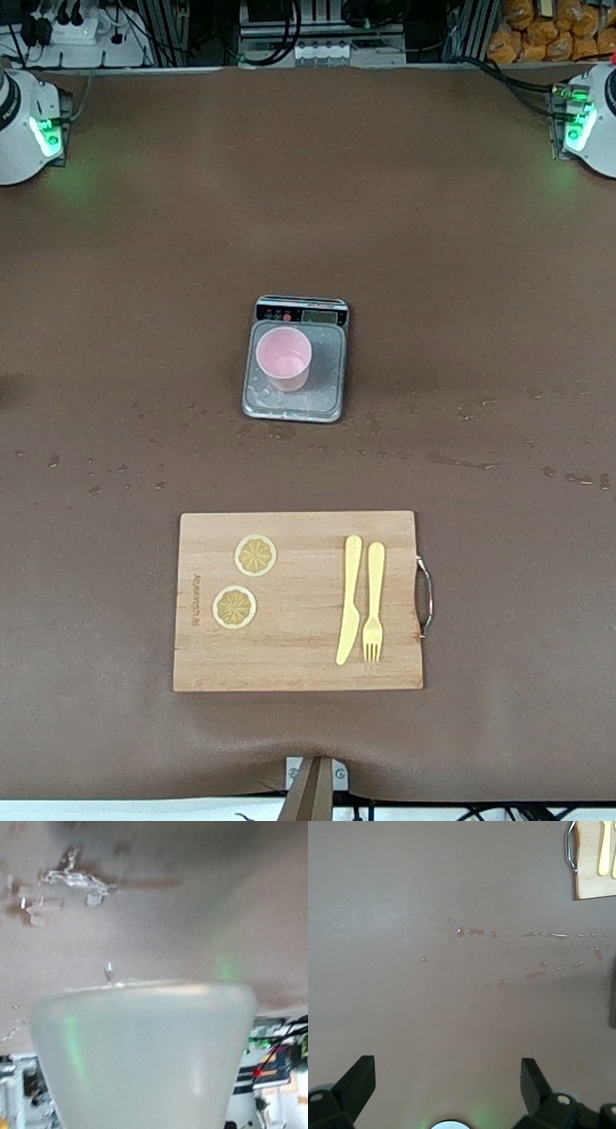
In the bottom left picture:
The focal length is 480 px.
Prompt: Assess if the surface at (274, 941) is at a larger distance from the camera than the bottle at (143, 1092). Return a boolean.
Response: True

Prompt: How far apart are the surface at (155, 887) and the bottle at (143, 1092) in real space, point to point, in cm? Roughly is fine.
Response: approx 8 cm

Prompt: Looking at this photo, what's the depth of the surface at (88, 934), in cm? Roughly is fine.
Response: The depth is 23 cm.

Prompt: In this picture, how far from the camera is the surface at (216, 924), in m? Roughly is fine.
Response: Maybe 0.24 m.

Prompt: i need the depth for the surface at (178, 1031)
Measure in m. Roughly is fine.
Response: The depth is 0.12 m.

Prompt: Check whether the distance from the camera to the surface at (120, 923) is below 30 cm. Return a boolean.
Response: True

